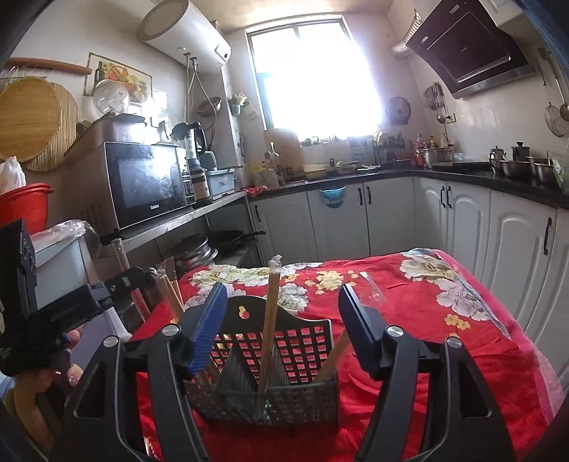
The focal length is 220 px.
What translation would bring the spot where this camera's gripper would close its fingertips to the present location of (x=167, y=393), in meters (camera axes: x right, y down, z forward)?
(-0.034, 0.009, -0.086)

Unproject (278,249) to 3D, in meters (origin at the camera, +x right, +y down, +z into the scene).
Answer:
(-0.033, 0.123, 1.664)

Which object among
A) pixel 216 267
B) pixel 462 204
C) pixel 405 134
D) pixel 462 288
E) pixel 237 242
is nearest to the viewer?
pixel 462 288

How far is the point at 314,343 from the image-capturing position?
0.213 meters

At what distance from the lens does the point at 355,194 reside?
1.455m

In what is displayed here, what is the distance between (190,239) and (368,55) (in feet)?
7.768

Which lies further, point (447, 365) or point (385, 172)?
point (385, 172)

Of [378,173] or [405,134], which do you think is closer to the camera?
[378,173]

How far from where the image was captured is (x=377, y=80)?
1.629 metres

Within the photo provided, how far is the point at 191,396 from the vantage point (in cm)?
17.3

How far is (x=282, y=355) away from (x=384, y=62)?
8.357 ft

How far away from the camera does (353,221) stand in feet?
4.966

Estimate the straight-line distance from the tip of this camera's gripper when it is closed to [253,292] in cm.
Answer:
38.0

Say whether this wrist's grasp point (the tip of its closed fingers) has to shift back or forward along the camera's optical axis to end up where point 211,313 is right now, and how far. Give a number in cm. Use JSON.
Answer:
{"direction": "back", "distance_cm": 4.0}

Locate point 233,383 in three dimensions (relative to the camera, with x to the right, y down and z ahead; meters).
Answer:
(-0.052, 0.159, 0.186)

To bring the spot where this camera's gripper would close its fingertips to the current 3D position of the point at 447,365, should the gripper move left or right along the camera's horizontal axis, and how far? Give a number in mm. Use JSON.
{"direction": "right", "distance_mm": 54}

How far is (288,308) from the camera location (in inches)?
16.24

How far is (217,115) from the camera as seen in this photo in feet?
5.333

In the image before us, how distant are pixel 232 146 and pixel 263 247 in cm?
88.6

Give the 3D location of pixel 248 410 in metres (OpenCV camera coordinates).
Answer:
(-0.036, 0.186, 0.171)

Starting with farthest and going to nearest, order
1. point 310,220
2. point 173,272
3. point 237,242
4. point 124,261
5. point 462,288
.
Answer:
point 310,220 > point 237,242 > point 124,261 > point 462,288 > point 173,272

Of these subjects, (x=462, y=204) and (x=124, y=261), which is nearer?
(x=124, y=261)

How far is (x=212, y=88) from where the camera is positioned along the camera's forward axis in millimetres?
1551

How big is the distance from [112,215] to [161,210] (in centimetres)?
21.5

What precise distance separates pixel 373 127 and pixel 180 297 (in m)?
2.154

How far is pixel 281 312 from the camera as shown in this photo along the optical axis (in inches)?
8.28

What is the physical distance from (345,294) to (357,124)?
85.29 inches
